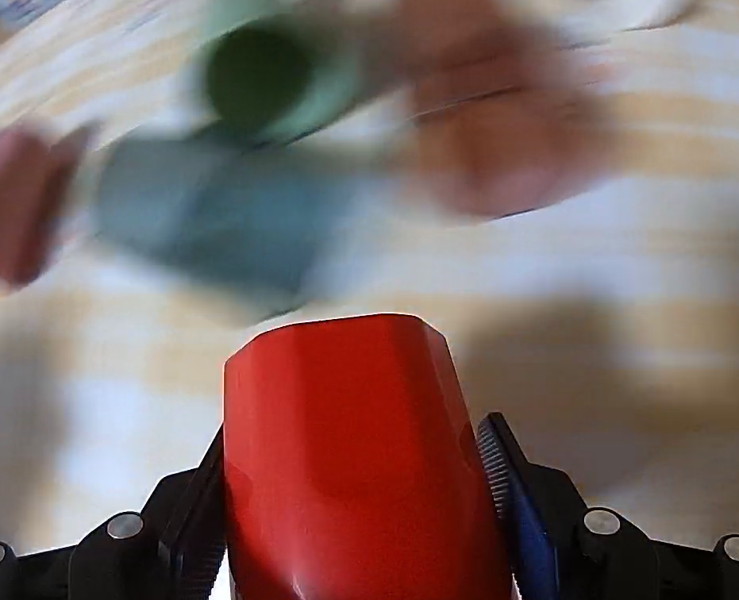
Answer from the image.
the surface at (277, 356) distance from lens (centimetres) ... 10
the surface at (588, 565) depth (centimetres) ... 7
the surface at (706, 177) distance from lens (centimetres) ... 17
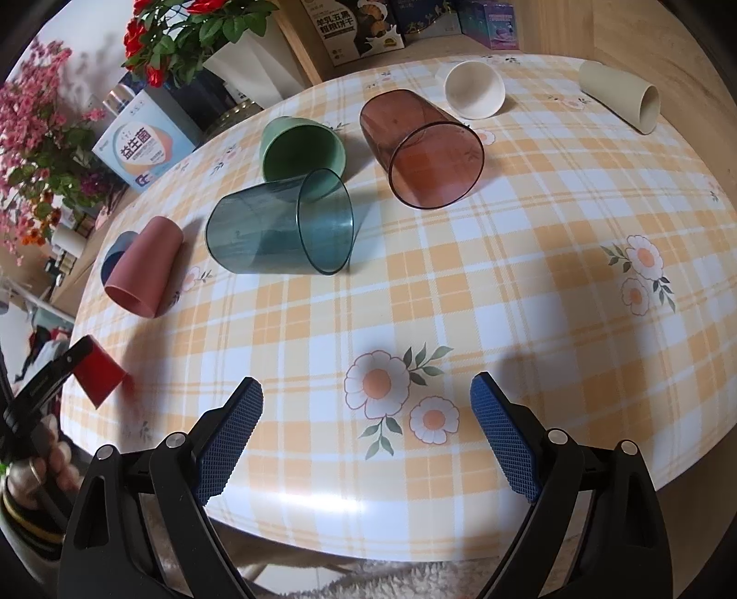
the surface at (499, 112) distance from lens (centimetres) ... 22
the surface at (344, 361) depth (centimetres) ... 17
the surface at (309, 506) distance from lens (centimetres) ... 14
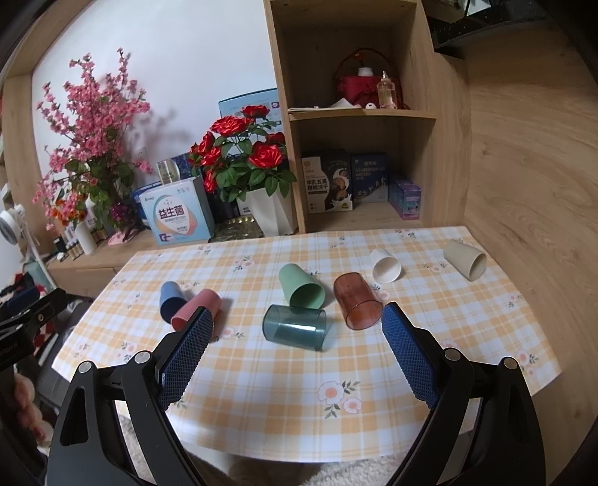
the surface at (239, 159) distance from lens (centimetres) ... 56
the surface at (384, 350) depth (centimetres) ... 33
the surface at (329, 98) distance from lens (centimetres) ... 75
